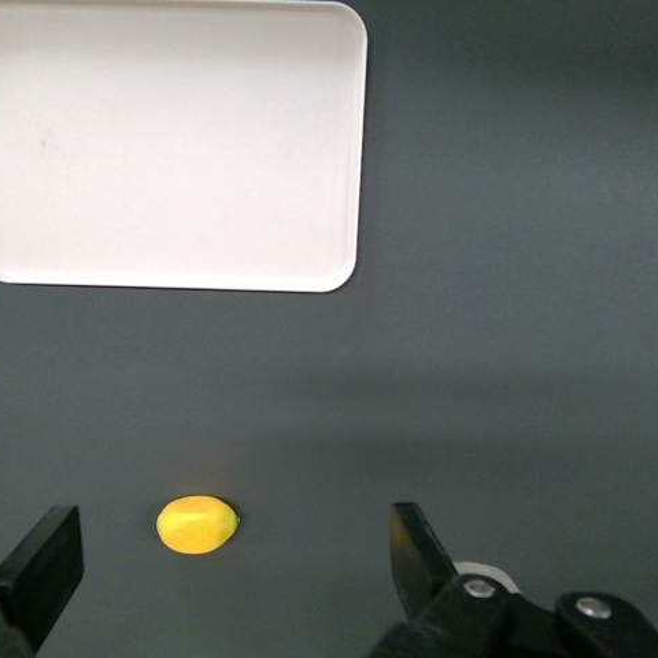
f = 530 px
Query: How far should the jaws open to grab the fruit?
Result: 5.7 cm.
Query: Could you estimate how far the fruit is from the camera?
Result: 54.1 cm.
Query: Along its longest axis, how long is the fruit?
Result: 8.4 cm.
